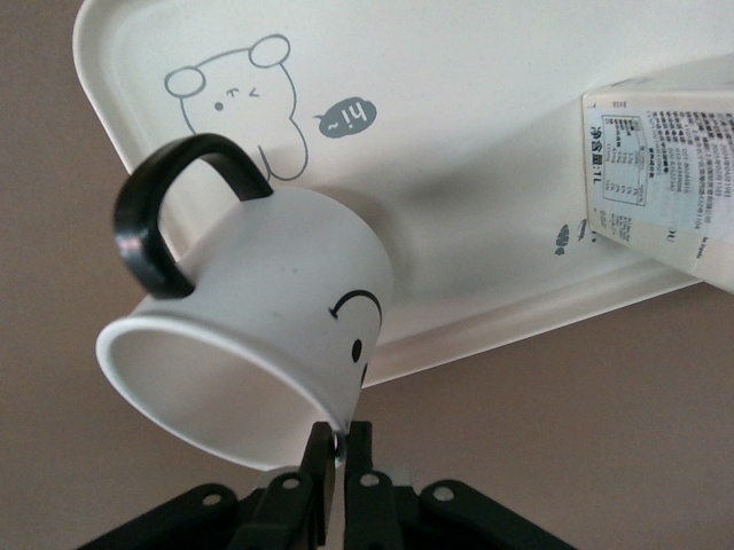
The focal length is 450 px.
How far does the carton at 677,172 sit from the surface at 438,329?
13.7 cm
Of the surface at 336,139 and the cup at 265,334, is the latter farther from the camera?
no
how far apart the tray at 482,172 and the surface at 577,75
6.2 cm
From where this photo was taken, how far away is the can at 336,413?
I can't see the can here.
